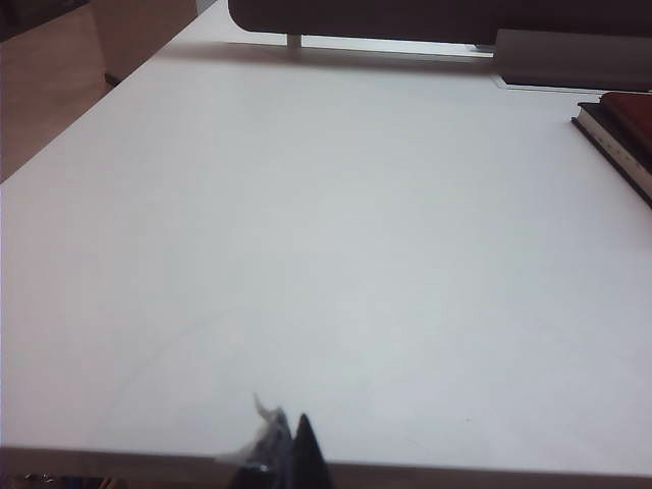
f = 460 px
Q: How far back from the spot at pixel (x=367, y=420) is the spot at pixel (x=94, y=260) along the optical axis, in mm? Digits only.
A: 90
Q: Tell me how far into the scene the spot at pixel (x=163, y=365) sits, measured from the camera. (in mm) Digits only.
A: 252
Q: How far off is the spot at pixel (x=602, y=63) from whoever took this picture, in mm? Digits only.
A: 728
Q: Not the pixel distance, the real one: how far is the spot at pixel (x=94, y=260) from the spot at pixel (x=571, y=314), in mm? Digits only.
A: 319
